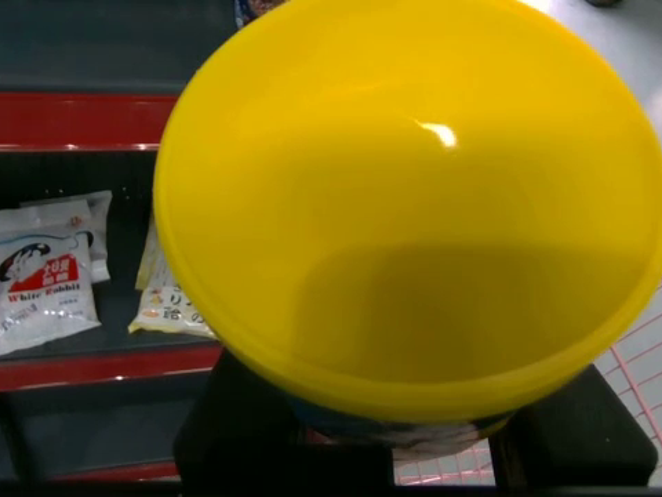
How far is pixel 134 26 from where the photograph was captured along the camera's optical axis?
38.1cm

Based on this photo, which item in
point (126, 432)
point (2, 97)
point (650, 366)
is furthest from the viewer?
point (650, 366)

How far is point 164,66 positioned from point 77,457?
83.9 cm

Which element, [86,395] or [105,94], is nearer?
[105,94]

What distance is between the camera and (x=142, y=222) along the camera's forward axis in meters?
0.750

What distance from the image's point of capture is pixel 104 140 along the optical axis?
1.080 feet

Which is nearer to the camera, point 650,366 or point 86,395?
point 86,395

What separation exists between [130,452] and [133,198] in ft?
1.619

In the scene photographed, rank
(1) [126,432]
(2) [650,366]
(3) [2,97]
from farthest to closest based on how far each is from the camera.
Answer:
(2) [650,366] > (1) [126,432] > (3) [2,97]

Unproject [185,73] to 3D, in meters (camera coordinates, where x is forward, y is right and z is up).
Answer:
(0.336, -0.106, 0.128)

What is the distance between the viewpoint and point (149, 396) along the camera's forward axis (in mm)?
934

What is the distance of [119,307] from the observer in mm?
657

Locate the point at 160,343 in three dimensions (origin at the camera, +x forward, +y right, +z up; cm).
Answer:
(62.7, -23.0, -13.0)

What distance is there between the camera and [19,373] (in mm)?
619

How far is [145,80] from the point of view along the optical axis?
0.325 metres

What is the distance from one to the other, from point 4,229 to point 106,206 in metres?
0.142

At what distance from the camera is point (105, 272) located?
68.4cm

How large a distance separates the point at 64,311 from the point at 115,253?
0.116 metres

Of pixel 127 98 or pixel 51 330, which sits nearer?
pixel 127 98

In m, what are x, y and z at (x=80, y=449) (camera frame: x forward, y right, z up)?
(0.884, -0.479, -0.387)

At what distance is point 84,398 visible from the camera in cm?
92.9

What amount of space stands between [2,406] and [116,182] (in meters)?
0.543

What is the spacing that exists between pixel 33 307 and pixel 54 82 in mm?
422
